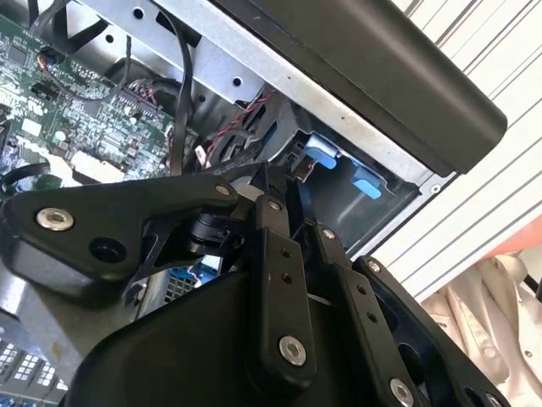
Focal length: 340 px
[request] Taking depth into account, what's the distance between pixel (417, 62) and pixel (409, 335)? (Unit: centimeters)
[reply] ~10.0 cm.
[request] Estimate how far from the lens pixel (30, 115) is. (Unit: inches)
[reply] ~10.8 in.
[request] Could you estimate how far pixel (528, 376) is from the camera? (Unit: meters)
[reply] ~0.574 m.
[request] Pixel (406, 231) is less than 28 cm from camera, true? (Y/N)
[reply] N.
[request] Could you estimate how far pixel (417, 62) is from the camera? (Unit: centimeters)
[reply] ~12.9 cm.
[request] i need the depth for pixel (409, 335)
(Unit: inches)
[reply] ~3.9 in.
